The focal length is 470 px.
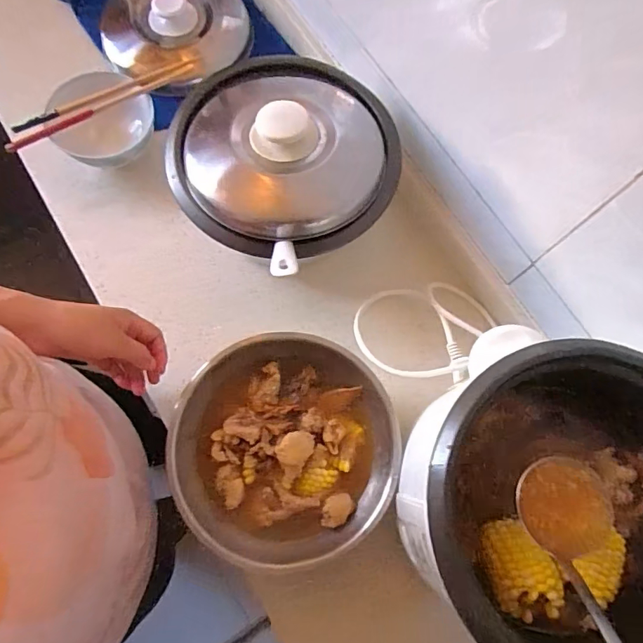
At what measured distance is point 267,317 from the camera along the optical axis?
0.567 m

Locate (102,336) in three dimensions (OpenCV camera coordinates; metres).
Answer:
(-0.196, 0.014, 0.419)

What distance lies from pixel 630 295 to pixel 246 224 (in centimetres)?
34.2

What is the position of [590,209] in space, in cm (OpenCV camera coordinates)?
(21.6, -9.0, 37.7)

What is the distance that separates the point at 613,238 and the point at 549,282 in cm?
9.7

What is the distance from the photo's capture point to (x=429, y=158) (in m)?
0.549

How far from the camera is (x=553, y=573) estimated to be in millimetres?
354

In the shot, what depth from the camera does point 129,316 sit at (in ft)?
1.451

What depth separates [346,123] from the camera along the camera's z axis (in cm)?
50.8

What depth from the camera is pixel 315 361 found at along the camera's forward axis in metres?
0.517

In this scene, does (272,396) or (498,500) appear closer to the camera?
(498,500)

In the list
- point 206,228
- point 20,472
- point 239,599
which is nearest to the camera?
point 20,472

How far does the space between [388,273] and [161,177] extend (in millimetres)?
315

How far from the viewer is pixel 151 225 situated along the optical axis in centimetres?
59.4

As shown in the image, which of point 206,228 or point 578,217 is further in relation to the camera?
point 206,228

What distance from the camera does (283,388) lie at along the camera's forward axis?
0.499 metres

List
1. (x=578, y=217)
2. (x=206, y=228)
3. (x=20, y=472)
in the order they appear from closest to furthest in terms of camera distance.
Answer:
(x=20, y=472), (x=578, y=217), (x=206, y=228)

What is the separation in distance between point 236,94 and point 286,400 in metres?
0.345

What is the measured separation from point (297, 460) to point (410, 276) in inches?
10.43

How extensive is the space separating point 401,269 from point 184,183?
0.277 meters

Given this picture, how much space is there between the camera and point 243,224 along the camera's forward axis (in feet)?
1.482

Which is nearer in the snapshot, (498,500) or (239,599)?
(498,500)

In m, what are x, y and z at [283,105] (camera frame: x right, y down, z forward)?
(-0.037, -0.208, 0.450)
